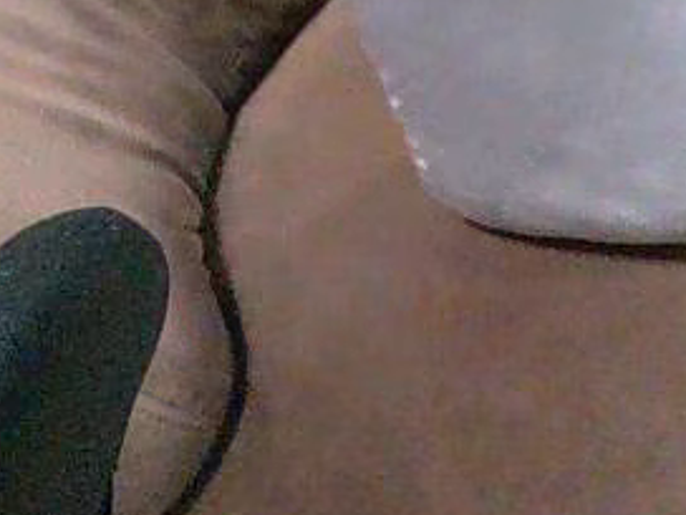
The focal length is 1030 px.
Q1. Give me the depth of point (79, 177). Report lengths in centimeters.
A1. 59.2 cm

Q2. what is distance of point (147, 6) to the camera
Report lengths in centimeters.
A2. 68.2 cm

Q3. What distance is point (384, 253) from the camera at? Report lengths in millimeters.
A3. 616 mm

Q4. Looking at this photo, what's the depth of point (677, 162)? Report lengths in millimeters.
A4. 455 mm

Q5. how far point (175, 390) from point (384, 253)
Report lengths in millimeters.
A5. 147 mm

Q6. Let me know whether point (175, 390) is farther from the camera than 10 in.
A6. yep

